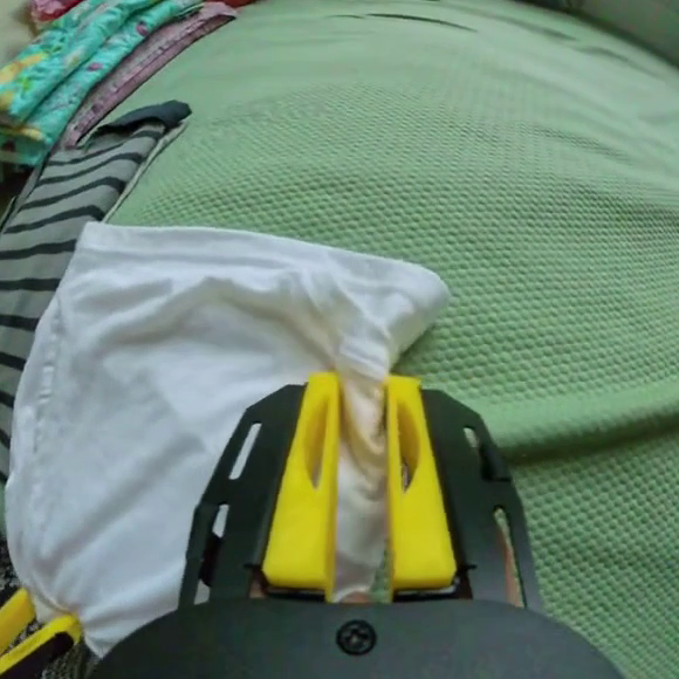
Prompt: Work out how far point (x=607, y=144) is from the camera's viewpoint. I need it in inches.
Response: 9 inches.

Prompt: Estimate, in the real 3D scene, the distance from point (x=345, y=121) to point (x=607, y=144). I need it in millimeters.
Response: 264 millimeters.

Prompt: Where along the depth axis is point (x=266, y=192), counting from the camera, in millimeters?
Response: 234 millimeters.

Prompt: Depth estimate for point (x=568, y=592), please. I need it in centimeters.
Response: 12 centimeters.

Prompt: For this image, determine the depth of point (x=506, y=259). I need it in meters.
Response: 0.19 meters.

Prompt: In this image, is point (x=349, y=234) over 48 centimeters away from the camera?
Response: No.

